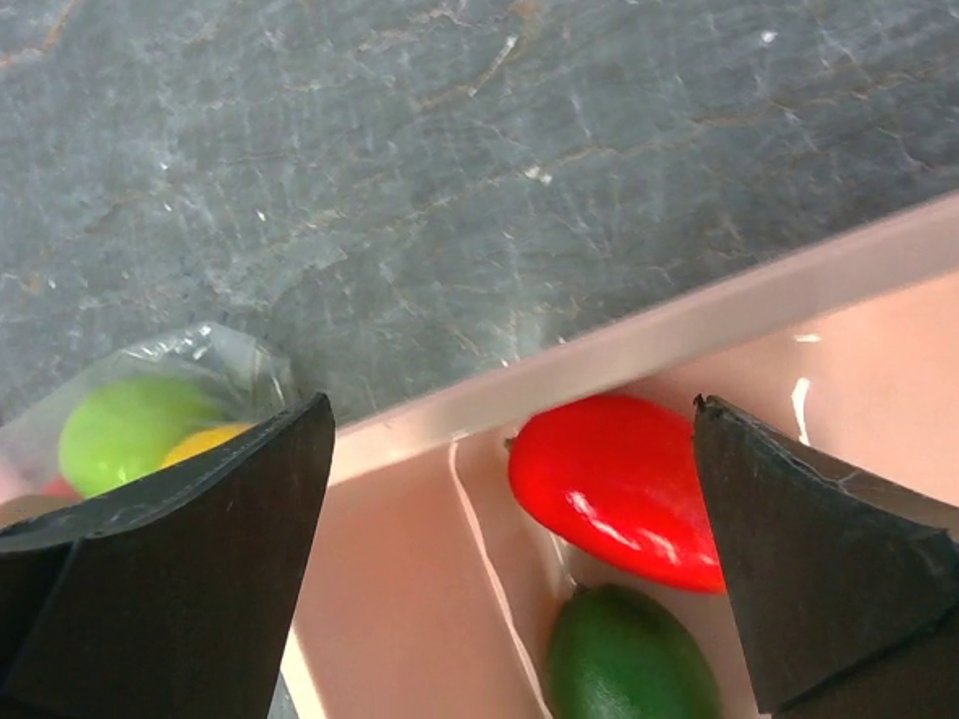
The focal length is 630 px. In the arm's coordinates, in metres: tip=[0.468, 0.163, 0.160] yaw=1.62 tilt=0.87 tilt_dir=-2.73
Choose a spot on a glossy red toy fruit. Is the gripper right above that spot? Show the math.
Glossy red toy fruit: pixel (603, 472)
Spot straight below the gripper: (514, 401)
Gap right in the picture ≈ 0.001 m
Gap up in the picture ≈ -0.041 m
Picture right, in the arm's axes = (cos(yaw), sin(yaw)) = (cos(1.62), sin(1.62)) = (-0.049, 0.999)
Picture up, in the arm's axes = (-sin(yaw), cos(yaw)) = (-0.999, -0.049)
Move = gap right · picture right + gap up · picture up = 0.001 · (-0.049, 0.999) + (-0.041) · (-0.999, -0.049) = (0.041, 0.003) m
Target = tip + move = (0.468, 0.163) + (0.041, 0.003) = (0.509, 0.166) m
Length of the move = √(0.041² + 0.003²) = 0.041 m
Lined up (within 0.02 m)? 0.041 ≥ 0.02, so no
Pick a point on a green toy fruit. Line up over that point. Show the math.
Green toy fruit: pixel (120, 431)
Spot straight below the gripper: (514, 401)
Gap right in the picture ≈ -0.241 m
Gap up in the picture ≈ -0.047 m
Picture right, in the arm's axes = (cos(yaw), sin(yaw)) = (cos(1.62), sin(1.62)) = (-0.049, 0.999)
Picture up, in the arm's axes = (-sin(yaw), cos(yaw)) = (-0.999, -0.049)
Move = gap right · picture right + gap up · picture up = -0.241 · (-0.049, 0.999) + (-0.047) · (-0.999, -0.049) = (0.059, -0.238) m
Target = tip + move = (0.468, 0.163) + (0.059, -0.238) = (0.527, -0.075) m
Length of the move = √(0.059² + (-0.238)²) = 0.245 m
Lined up before moving (within 0.02 m)? 0.245 ≥ 0.02, so no
